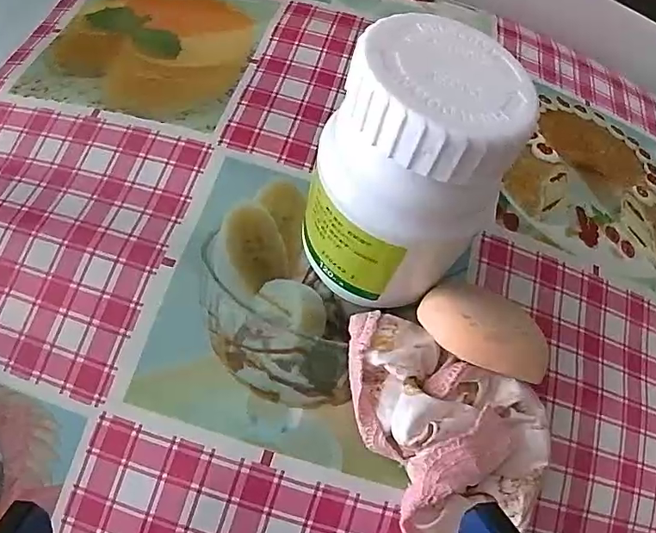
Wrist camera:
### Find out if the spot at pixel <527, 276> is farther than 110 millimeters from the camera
yes

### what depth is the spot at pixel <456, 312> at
174 millimeters

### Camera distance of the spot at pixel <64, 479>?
154 millimeters

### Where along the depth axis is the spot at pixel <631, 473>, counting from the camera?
185 millimeters

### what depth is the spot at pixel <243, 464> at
167 millimeters

